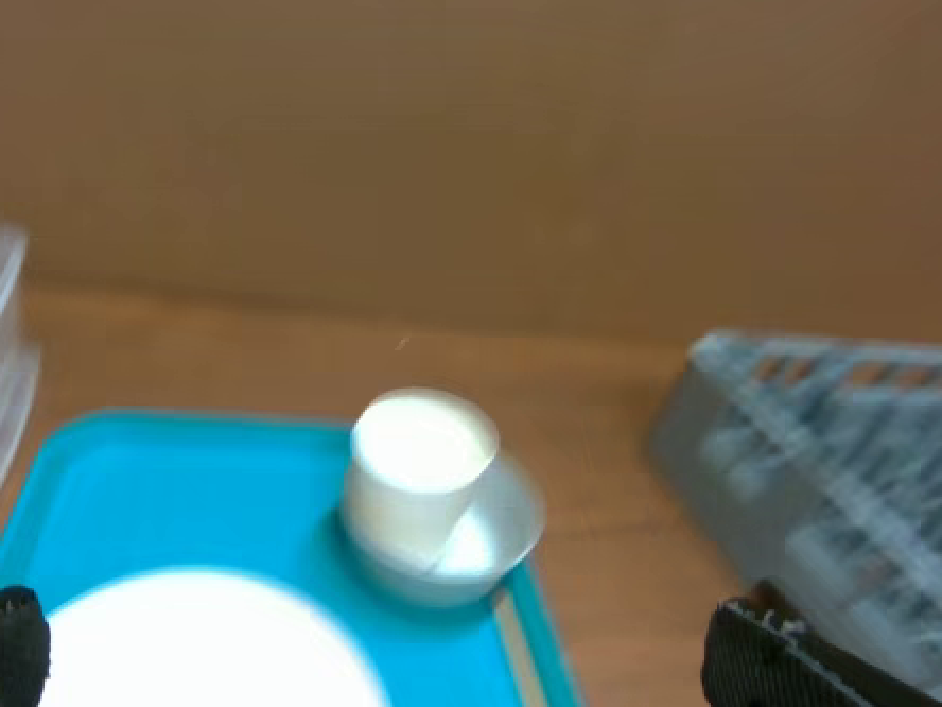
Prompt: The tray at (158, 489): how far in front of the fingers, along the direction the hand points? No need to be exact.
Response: around 29 cm

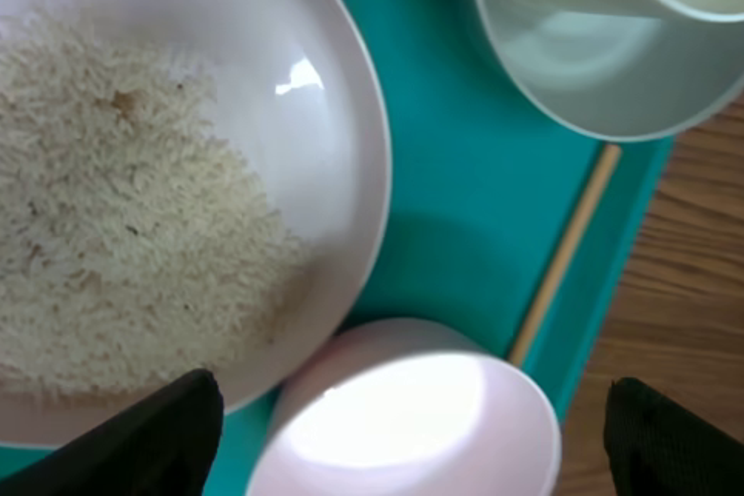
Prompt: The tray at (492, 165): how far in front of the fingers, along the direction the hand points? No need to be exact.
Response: around 12 cm

